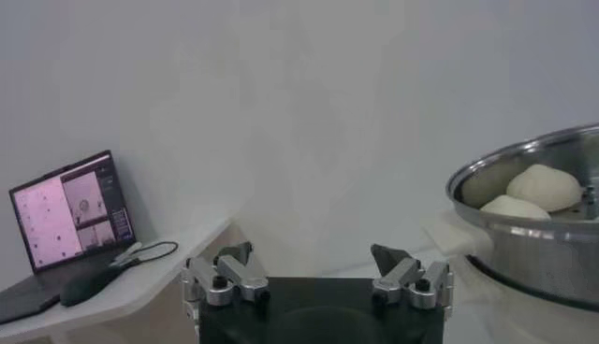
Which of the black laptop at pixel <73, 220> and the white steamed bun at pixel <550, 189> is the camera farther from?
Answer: black laptop
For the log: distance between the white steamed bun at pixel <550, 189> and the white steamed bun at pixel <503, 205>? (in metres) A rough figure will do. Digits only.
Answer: 0.10
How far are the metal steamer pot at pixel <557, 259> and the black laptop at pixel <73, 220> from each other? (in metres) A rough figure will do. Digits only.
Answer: 0.97
